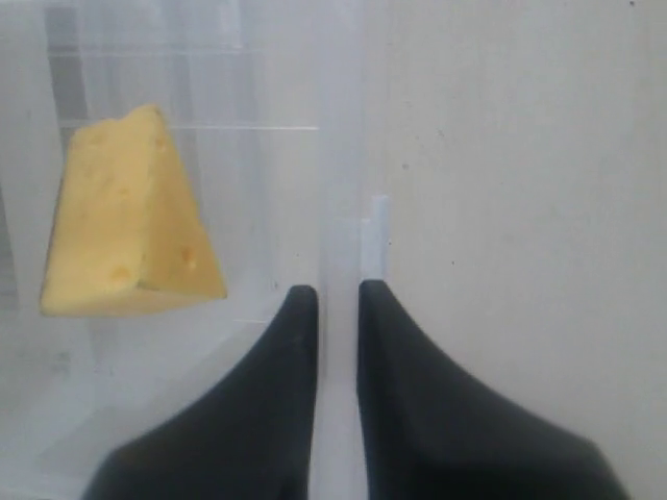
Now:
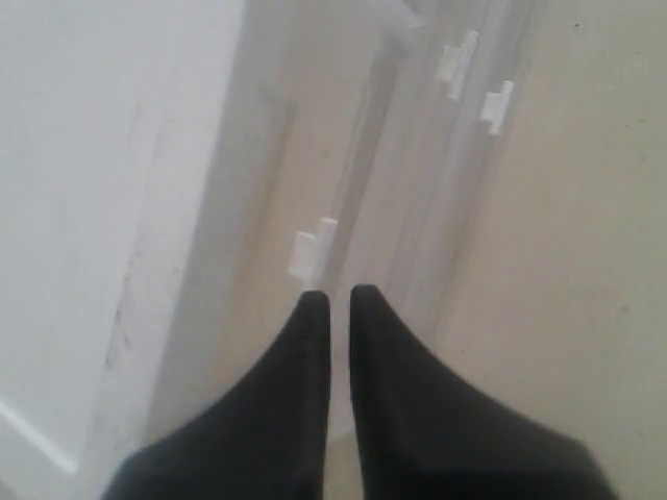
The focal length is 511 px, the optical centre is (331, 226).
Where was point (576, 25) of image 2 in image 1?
out of view
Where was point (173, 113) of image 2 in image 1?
out of view
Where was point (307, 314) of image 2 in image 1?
on the gripper
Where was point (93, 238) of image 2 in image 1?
out of view
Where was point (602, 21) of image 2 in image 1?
out of view
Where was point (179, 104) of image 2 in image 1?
out of view
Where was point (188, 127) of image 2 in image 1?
out of view
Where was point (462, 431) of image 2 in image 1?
on the gripper
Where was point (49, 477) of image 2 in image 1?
out of view
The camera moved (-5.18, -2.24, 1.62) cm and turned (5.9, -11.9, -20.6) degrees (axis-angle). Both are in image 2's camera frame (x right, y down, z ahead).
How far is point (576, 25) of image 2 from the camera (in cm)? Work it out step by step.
Same point in image 1: out of view, so can't triangulate
Estimated depth ≈ 30.7 cm
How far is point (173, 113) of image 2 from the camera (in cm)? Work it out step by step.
Same point in image 1: out of view, so can't triangulate
Estimated depth ≈ 13.5 cm
